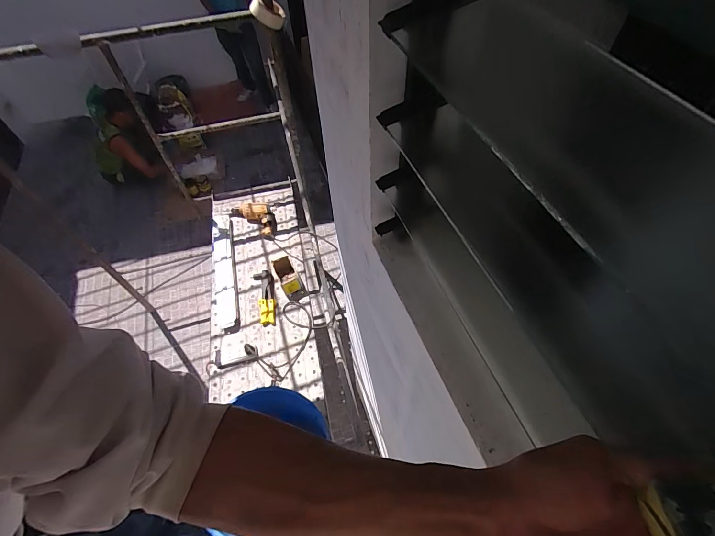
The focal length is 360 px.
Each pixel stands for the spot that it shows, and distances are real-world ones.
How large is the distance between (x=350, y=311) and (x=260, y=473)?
2.316m

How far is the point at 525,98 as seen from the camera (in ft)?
1.284

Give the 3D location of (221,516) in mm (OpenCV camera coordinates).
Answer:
(-91, 167, 241)

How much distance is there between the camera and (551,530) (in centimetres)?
19.9

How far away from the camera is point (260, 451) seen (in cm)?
25.6

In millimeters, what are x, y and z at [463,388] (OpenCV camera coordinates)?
(132, 150, 448)

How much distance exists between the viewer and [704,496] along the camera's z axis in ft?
0.615

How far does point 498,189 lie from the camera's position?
449 millimetres

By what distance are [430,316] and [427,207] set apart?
149 millimetres

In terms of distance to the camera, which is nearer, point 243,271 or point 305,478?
point 305,478

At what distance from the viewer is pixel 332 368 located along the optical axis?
227.4cm

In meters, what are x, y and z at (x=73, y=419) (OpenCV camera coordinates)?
(-0.151, 0.081, 0.191)

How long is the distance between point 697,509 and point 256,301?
1491 millimetres

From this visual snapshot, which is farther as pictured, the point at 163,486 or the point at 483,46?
the point at 483,46

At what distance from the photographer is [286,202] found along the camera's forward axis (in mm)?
1931

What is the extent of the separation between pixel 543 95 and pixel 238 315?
138.6 cm

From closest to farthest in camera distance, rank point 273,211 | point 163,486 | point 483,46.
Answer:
1. point 163,486
2. point 483,46
3. point 273,211

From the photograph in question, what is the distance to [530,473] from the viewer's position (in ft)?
0.715

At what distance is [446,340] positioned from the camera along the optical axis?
0.473 meters

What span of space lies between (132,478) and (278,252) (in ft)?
5.002

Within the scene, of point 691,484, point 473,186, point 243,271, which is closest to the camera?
point 691,484

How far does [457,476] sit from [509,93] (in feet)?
1.220

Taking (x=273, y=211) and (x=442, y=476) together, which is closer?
(x=442, y=476)
